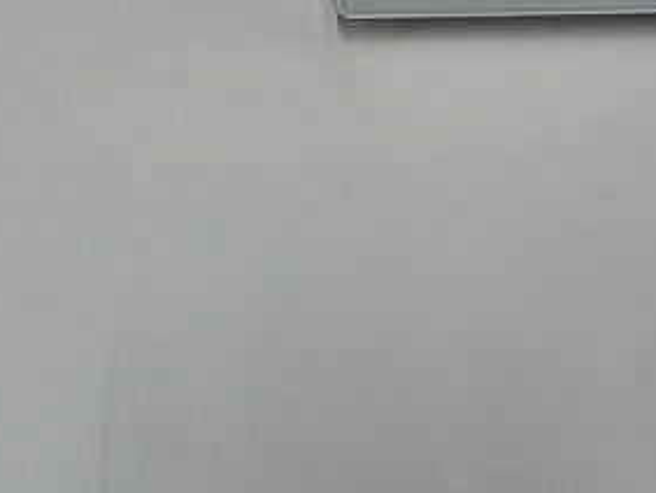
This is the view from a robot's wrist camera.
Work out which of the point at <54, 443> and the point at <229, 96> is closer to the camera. point at <54, 443>
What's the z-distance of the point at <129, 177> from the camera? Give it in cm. 47.6
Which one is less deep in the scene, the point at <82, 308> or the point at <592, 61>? point at <82, 308>
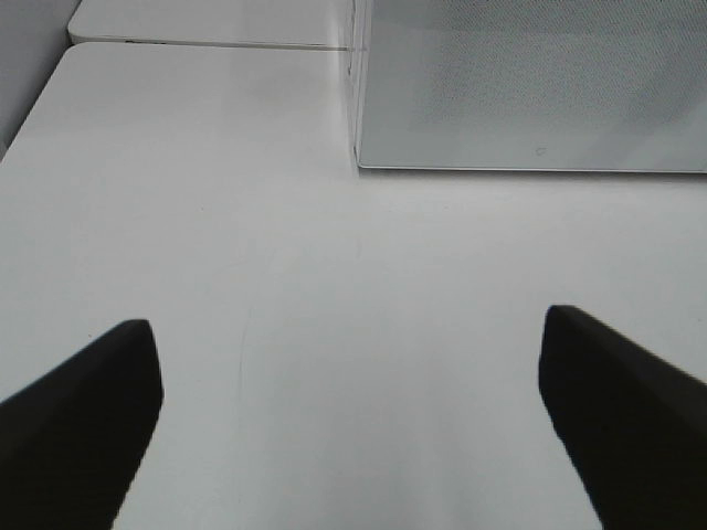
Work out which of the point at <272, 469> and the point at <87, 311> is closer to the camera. point at <272, 469>
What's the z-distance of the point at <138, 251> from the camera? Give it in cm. 46.3
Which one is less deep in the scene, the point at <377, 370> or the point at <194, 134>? point at <377, 370>
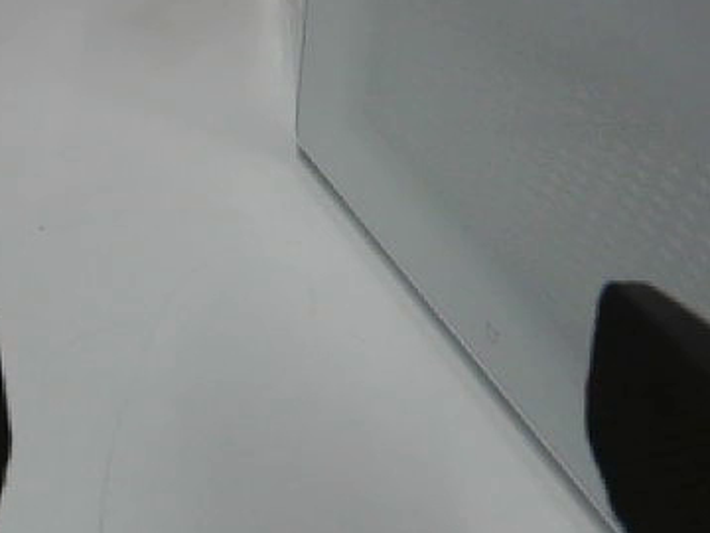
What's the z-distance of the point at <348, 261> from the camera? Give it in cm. 51.1
